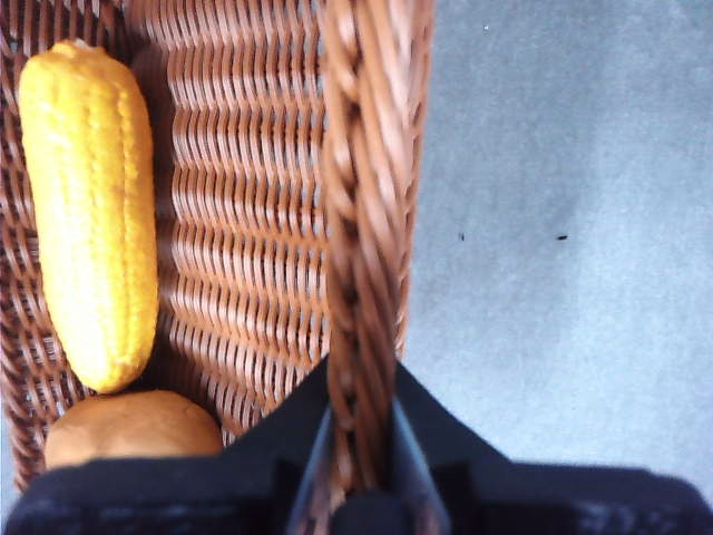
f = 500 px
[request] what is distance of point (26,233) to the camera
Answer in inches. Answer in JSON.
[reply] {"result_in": 9}
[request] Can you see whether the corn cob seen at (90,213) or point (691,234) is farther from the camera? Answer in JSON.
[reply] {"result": "point (691,234)"}
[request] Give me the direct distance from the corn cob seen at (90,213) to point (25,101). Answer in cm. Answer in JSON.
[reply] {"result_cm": 4}
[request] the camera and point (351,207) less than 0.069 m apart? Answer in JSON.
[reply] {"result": false}
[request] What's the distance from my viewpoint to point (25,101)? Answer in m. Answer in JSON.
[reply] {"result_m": 0.18}
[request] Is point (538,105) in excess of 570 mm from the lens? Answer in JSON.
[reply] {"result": false}
